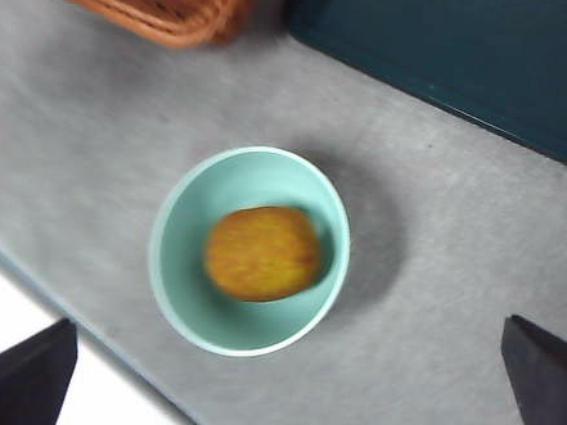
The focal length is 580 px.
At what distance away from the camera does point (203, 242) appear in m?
0.363

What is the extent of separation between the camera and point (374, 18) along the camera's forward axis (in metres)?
0.391

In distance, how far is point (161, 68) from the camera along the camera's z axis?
44.2 cm

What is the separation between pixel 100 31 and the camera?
0.469 m

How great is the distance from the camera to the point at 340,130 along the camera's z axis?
38.6cm

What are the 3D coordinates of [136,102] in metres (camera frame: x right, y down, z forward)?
(-0.112, -0.085, 0.443)

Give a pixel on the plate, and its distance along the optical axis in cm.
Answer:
(498, 19), 36.3 cm

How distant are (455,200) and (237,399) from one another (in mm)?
184

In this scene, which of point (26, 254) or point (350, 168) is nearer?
point (350, 168)

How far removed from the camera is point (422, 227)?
35.5cm

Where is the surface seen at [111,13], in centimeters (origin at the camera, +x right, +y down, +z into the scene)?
(-11.6, -13.5, 39.0)

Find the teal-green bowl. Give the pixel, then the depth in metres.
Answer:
(176,276), 0.343 metres

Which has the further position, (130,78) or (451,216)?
(130,78)

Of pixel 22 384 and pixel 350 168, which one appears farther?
pixel 350 168

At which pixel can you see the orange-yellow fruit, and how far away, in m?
(261, 253), 0.338 m

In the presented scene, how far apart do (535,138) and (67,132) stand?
33.9 centimetres

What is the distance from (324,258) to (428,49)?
153 mm

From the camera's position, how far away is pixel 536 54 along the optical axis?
350 millimetres

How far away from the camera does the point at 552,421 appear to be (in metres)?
0.103

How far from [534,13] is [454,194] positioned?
0.406 feet
